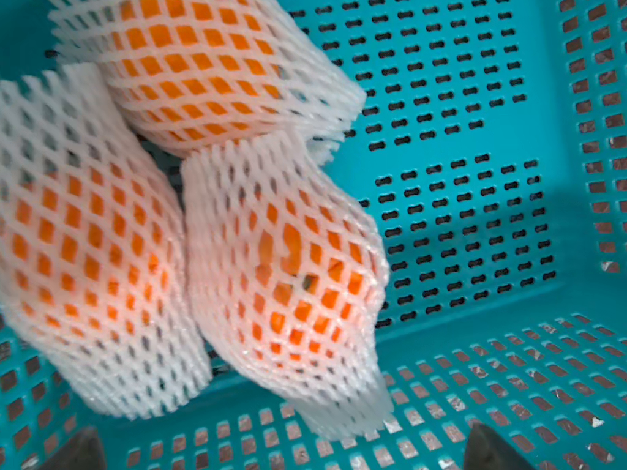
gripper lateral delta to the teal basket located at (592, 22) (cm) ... 16.4 right
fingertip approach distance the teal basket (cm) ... 17.3
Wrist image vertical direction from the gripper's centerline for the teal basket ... up
